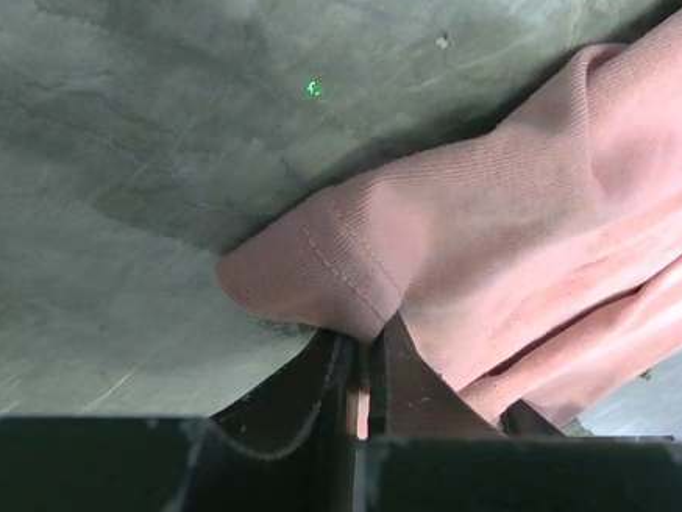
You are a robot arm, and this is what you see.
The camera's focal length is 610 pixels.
What is the distance between the camera and the spot at pixel <517, 222>? ~0.126m
How far into the scene is the spot at pixel <14, 172>, counting from the camera? ~0.086m
depth of the spot at pixel <81, 362> ~0.126m
Which of the spot at pixel <395, 291> and the spot at pixel <498, 11> is at the greater distance from the camera? the spot at pixel <395, 291>
The spot at pixel <367, 214> closer than 0.08m to the lens? Write 1 for yes and 0 for no. 0
i need the depth for the spot at pixel <532, 216> ~0.125m
